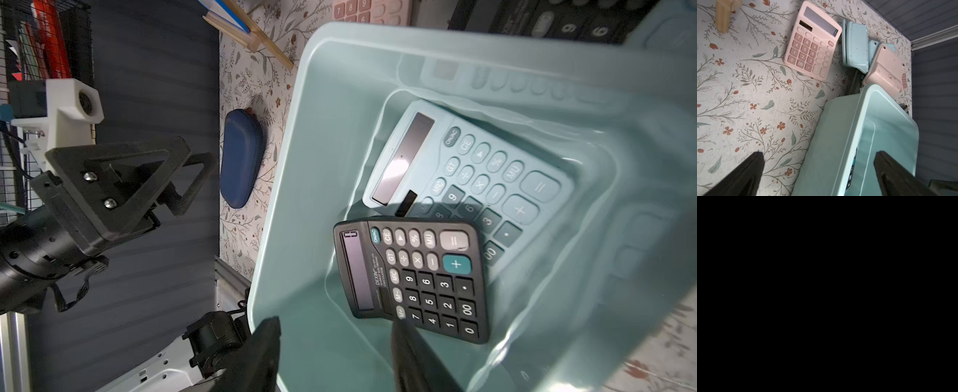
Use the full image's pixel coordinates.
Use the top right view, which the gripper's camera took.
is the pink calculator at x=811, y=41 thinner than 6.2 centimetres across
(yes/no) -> no
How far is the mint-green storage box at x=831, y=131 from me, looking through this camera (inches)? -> 9.1 inches
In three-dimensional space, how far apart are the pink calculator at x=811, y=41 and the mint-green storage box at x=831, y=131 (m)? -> 0.198 metres
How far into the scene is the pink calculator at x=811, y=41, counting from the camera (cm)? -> 28.7 centimetres
